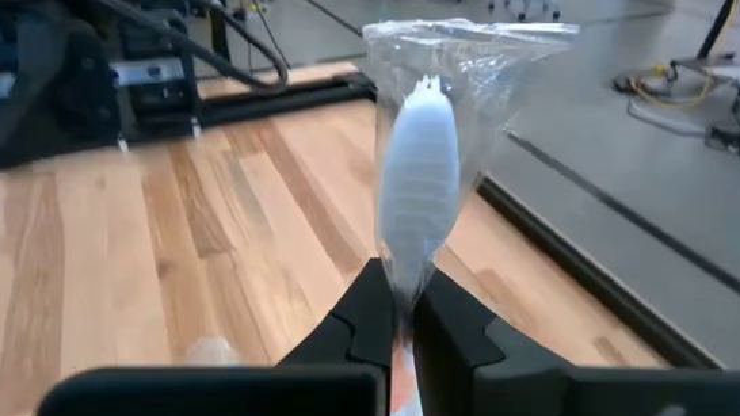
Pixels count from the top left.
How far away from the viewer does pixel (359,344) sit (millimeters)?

Approximately 64 mm.

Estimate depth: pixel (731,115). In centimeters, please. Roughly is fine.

Approximately 286 cm.

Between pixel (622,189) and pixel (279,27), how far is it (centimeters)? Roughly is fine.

Approximately 292 cm.

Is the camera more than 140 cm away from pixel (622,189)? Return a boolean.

True

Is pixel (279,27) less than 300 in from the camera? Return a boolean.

True

